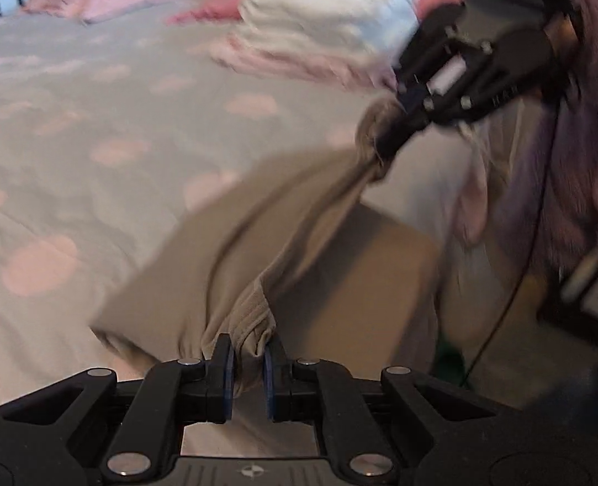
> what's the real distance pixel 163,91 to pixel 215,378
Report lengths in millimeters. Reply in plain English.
Straight-line distance, pixel 163,91 to pixel 215,378: 524 millimetres.
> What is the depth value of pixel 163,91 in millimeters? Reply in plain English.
The range from the camera to pixel 163,91 is 532 millimetres.
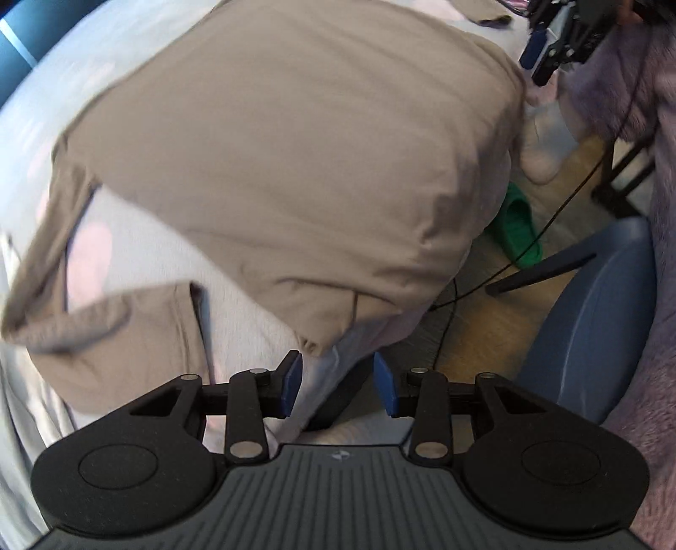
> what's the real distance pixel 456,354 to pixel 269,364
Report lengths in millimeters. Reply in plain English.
Straight-line distance, pixel 456,354 to pixel 269,364: 550 millimetres.
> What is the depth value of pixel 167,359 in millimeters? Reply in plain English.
The range from the camera to pixel 167,359 is 173 millimetres.
